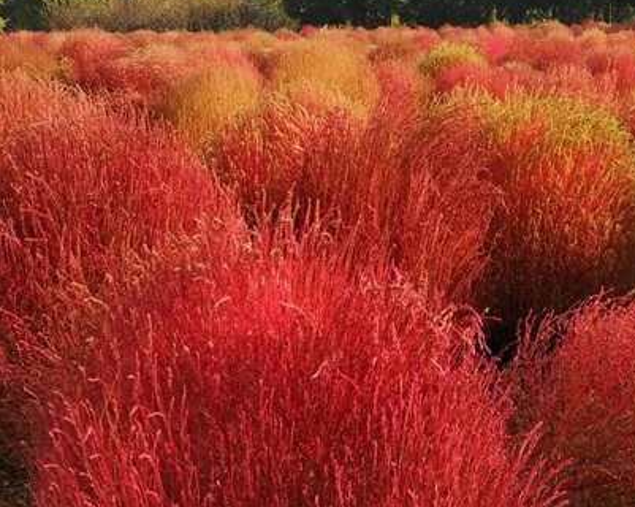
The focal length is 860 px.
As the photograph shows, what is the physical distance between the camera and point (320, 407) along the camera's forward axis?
6.91 feet

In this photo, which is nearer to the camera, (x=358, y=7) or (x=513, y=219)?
(x=513, y=219)

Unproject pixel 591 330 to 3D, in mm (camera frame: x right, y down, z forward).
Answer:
(922, 260, 2847)

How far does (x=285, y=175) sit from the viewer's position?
453 cm

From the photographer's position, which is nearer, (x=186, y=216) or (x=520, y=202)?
(x=186, y=216)

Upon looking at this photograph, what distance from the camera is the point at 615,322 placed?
2840 mm

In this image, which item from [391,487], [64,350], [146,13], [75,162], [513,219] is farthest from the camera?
[146,13]

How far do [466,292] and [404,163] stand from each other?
2.31 feet

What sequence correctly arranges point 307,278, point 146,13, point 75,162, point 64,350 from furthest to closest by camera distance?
point 146,13, point 75,162, point 64,350, point 307,278

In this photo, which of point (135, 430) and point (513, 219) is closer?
point (135, 430)

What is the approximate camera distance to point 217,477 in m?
2.08

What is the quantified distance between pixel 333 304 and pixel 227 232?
23.2 inches

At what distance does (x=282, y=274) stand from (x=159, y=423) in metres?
0.54

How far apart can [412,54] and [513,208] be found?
9.88 m

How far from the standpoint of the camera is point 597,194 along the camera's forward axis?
14.6ft

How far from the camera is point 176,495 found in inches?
82.4

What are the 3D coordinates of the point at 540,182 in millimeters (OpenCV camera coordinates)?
(1200, -377, 4531)

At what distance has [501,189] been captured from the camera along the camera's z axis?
4.58 meters

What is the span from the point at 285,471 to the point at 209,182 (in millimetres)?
2100

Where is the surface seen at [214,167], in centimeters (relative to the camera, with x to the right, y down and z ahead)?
(-56, -48, 484)

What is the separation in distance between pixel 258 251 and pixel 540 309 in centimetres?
246

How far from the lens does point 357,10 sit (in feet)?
135

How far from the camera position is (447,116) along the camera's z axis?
15.9 ft
